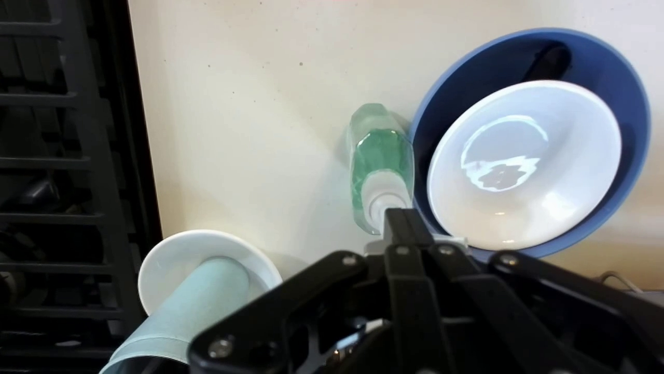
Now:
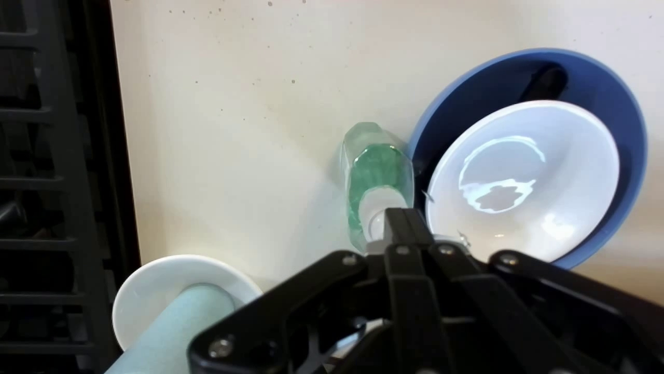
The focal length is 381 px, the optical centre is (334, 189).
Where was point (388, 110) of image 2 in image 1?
[394, 91]
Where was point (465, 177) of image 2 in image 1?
[467, 156]
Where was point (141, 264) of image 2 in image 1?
[162, 237]
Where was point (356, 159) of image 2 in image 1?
[359, 142]
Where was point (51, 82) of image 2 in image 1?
[75, 68]
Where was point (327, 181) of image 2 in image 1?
[334, 160]
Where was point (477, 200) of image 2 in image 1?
[480, 179]
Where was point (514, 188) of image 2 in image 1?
[518, 167]
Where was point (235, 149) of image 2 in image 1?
[247, 130]
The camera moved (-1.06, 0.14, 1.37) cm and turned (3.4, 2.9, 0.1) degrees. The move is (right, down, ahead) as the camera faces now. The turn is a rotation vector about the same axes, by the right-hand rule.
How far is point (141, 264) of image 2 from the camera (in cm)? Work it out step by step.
Match in image 1: (162, 237)
Lens distortion: small
Without the rotation = (162, 237) rotated by (-3.4, -2.9, -0.1) degrees = (137, 262)
Parallax in x = 137 - 141 = -4 px, too small to triangulate
Estimated depth ~ 35.9 cm
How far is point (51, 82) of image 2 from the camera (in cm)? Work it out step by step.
Match in image 1: (75, 68)
Lens distortion: small
Without the rotation = (75, 68) rotated by (-3.4, -2.9, -0.1) degrees = (50, 89)
Parallax in y = 89 - 82 = 7 px, too small to triangulate
Estimated depth ~ 27.2 cm
